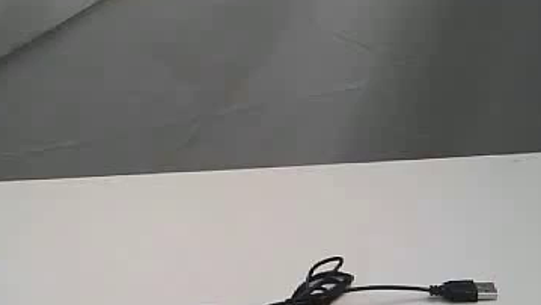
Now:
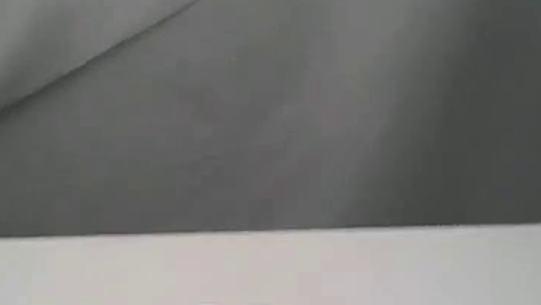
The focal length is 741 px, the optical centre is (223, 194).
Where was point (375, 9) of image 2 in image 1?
out of view
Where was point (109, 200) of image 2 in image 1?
[88, 167]
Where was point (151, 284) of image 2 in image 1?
[125, 216]
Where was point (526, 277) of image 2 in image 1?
[510, 198]
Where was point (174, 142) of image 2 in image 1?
[154, 106]
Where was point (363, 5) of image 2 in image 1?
out of view
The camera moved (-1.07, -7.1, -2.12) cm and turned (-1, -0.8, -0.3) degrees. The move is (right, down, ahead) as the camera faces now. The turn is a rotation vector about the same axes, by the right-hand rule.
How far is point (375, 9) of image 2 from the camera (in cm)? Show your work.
Match in image 1: out of view, so can't triangulate
Depth ~ 100.6 cm
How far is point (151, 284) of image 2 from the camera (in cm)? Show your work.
Match in image 1: (125, 216)
Lens distortion: small
Without the rotation = (125, 216) rotated by (1, 0.8, 0.3) degrees = (135, 203)
Disparity in y = 203 - 284 = -81 px
Pixels from centre = 203 - 194 = 9 px
Depth = (focal length * move down - pixels from centre * move ahead) / disparity = (741 * (-7.1) - 9 * (-2.12)) / (-81) = (-5261.1 - (-19.08)) / (-81) = -5242.02 / (-81) = 64.7 cm
